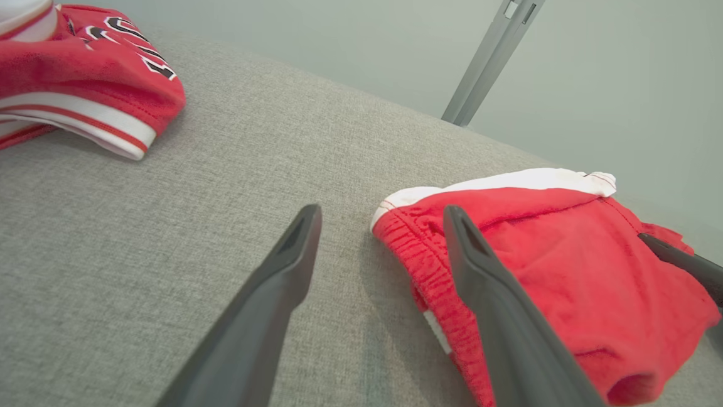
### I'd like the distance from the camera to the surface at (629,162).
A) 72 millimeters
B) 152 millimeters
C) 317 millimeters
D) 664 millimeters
D

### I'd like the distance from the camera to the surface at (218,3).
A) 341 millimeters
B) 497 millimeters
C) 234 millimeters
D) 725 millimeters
B

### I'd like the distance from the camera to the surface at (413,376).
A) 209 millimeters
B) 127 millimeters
B

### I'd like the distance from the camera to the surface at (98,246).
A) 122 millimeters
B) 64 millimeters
A

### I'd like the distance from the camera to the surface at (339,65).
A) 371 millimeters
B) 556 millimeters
B

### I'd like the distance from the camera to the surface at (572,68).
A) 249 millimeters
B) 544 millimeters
B

